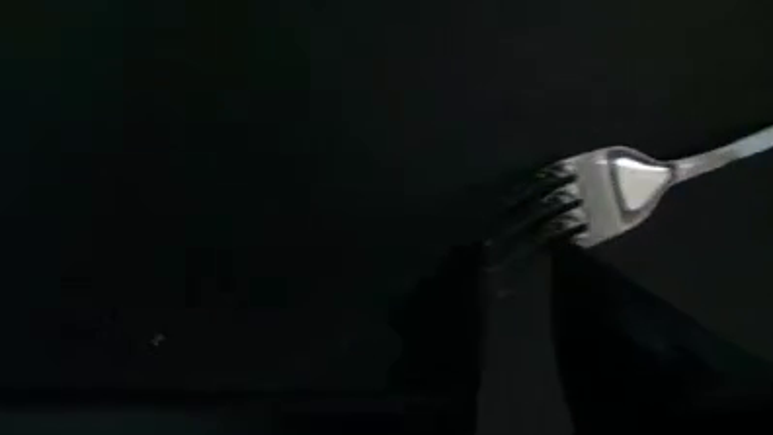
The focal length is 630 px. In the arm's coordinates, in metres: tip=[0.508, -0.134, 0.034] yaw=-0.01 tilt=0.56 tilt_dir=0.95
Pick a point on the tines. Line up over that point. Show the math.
Tines: at (555, 207)
Going straight down, the gripper lands at: (471, 266)
Error right in the image ≈ 0.019 m
Error up in the image ≈ 0.012 m
Image right, in the arm's axes = (cos(yaw), sin(yaw)) = (cos(-0.01), sin(-0.01)) = (1.000, -0.010)
Image up, in the arm's axes = (-sin(yaw), cos(yaw)) = (0.010, 1.000)
Move = error right × image right + error up × image up = 0.019 × (1.000, -0.010) + 0.012 × (0.010, 1.000) = (0.019, 0.012) m
Target = tip + move = (0.508, -0.134) + (0.019, 0.012) = (0.527, -0.122) m
Length of the move = √(0.019² + 0.012²) = 0.022 m
Lined up before the move (within 0.02 m)? 0.022 ≥ 0.02, so no
